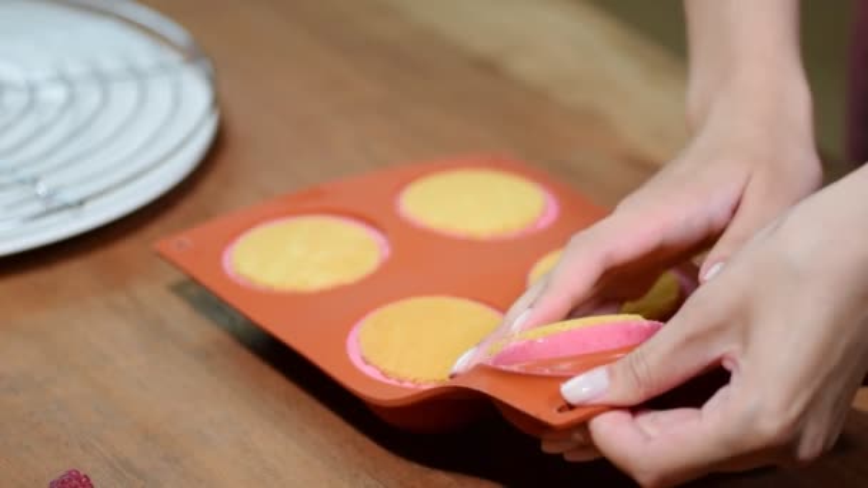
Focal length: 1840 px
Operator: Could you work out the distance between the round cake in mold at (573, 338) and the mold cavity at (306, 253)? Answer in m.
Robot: 0.181 m.
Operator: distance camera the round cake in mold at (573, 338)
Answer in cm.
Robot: 69.8 cm.
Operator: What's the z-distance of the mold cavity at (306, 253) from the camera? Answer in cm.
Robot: 83.7 cm.
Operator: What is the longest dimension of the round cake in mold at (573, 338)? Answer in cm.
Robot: 6.7 cm.
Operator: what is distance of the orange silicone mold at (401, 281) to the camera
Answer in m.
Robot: 0.813 m.
